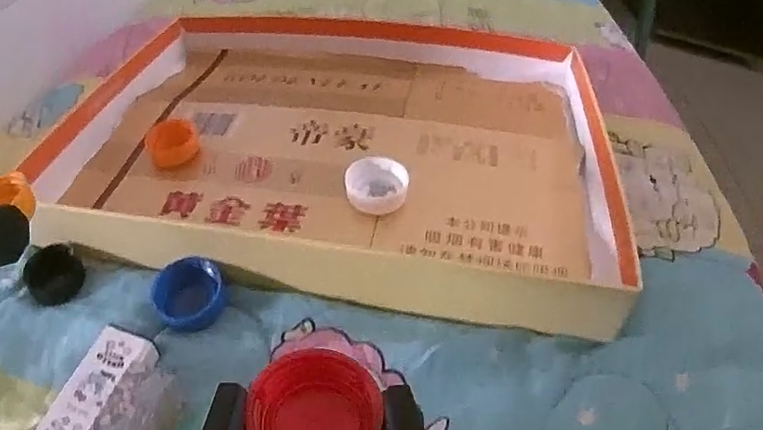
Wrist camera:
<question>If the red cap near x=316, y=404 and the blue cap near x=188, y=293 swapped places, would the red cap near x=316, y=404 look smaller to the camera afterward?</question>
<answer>yes</answer>
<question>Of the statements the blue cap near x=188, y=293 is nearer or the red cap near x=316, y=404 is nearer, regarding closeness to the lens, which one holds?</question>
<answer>the red cap is nearer</answer>
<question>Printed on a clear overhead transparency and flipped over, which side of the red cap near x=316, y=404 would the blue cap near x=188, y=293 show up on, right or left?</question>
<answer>right</answer>
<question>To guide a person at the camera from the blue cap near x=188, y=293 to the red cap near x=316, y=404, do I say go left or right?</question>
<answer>right</answer>
